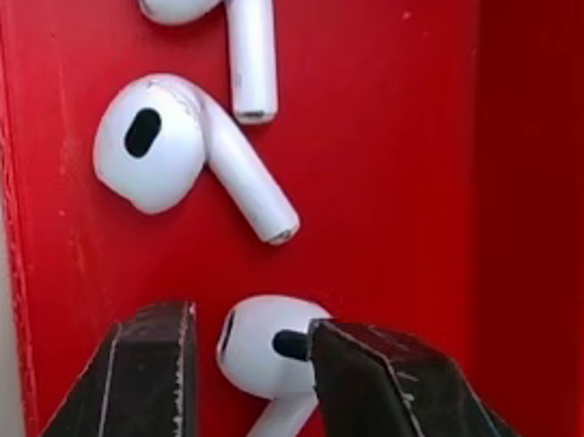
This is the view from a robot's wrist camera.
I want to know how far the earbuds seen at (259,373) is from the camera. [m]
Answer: 0.120
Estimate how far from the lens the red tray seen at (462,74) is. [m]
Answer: 0.131
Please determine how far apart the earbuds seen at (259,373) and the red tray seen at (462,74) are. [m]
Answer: 0.053
